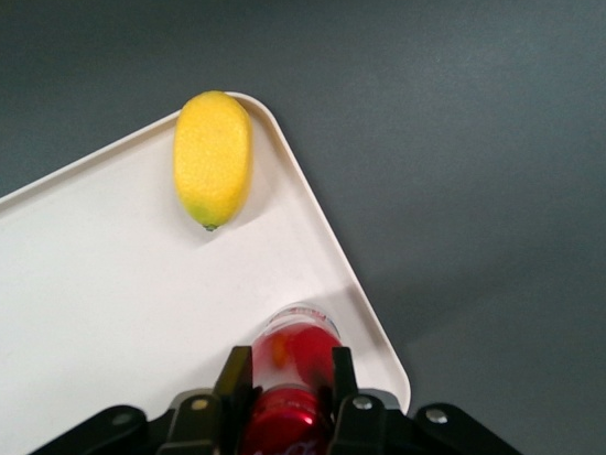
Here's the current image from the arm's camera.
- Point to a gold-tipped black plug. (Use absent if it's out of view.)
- absent
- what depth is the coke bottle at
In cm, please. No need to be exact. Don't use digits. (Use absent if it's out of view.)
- thirteen centimetres
